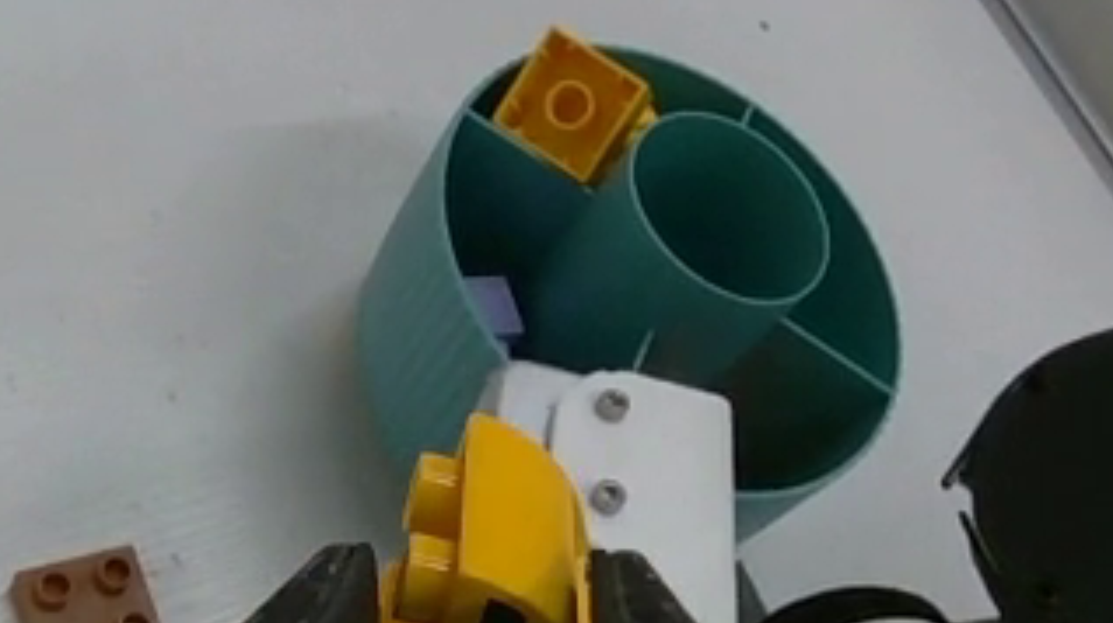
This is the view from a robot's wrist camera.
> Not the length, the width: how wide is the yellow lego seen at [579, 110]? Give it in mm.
36
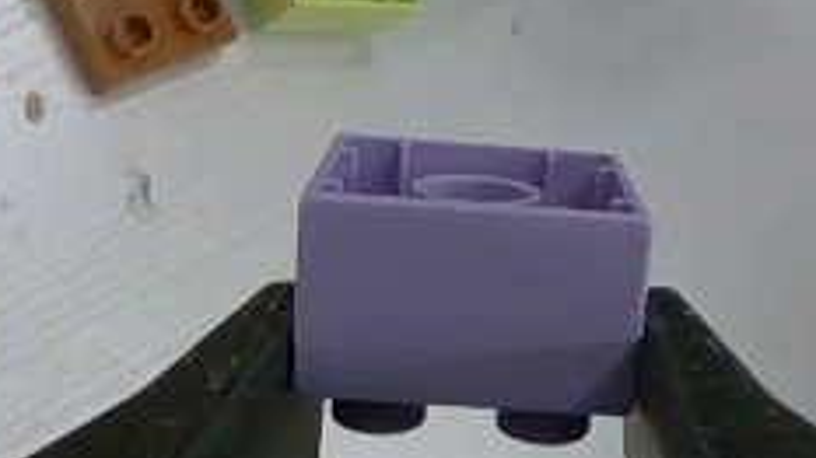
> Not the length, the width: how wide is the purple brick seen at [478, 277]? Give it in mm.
31
